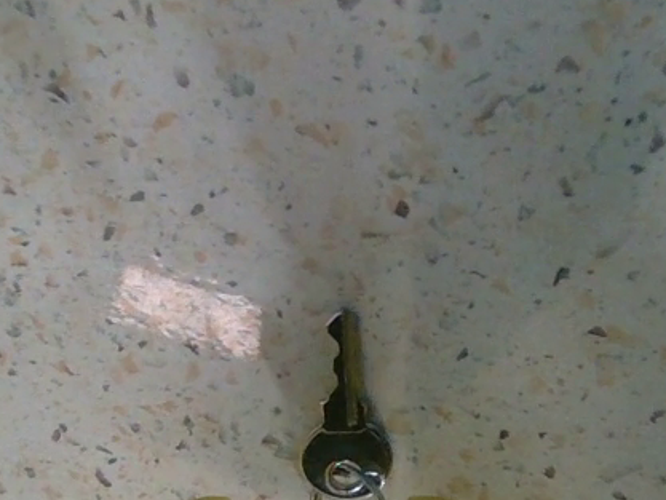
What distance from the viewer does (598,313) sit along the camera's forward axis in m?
0.081

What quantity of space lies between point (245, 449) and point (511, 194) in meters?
0.059

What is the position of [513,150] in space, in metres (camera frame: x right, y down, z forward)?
(0.022, -0.012, 0.079)

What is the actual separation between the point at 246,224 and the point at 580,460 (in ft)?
0.190

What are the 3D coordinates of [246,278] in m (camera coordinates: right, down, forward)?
(-0.013, 0.004, 0.093)

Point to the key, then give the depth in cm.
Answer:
(347, 414), 9.2 cm

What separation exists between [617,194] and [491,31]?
0.025 m

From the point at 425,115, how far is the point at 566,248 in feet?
0.080

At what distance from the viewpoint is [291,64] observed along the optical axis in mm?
83

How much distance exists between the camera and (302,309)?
9.2 centimetres

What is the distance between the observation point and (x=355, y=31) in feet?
0.263

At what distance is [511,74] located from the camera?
0.077 metres

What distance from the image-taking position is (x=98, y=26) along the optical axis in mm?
89

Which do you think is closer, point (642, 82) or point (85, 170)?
point (642, 82)

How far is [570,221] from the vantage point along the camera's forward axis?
0.079 metres

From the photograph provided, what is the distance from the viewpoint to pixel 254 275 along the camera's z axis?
0.093 m
